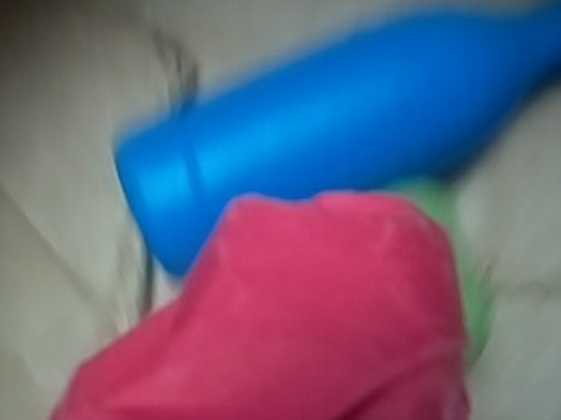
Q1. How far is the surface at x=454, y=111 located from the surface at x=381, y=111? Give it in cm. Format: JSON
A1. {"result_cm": 1.4}

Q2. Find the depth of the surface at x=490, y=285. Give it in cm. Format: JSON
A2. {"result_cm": 13.5}

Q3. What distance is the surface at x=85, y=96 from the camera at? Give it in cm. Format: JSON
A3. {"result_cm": 14.7}

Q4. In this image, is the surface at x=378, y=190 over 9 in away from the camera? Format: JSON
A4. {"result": false}

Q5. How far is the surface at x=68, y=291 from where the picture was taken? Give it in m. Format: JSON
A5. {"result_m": 0.138}

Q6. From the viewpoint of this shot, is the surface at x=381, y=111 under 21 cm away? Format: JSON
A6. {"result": true}

